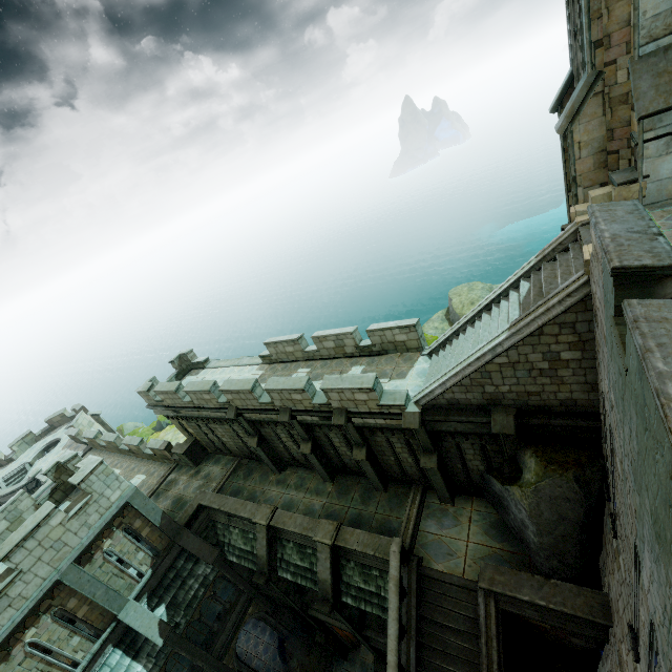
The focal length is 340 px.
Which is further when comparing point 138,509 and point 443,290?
point 443,290

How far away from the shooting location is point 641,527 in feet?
14.3

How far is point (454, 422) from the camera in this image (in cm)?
1085

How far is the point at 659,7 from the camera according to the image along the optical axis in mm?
6766

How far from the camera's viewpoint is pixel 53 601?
12.8 meters

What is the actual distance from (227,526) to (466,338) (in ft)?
49.9

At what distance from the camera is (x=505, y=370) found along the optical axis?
29.8 ft

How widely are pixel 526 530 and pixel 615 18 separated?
13.4 m

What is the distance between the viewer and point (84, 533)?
13664 millimetres

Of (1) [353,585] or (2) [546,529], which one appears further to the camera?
(1) [353,585]

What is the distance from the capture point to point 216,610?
1869cm

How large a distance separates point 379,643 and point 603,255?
17473 mm

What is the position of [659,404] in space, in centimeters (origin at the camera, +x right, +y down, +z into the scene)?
(255, 54, 265)

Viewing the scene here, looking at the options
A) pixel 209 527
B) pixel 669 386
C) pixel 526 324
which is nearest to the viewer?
pixel 669 386

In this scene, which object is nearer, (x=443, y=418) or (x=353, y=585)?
(x=443, y=418)

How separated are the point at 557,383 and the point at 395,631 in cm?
932

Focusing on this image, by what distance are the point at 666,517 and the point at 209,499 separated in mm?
19164

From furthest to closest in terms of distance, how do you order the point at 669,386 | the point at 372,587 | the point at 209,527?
the point at 209,527, the point at 372,587, the point at 669,386

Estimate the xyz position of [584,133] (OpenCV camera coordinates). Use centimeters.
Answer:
(665, -541, 899)

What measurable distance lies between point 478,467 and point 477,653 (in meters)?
5.44

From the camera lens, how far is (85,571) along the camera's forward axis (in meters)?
13.5

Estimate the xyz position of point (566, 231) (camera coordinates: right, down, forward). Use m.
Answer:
(6.47, -2.93, 9.44)

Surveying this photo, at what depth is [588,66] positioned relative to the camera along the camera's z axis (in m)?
8.21
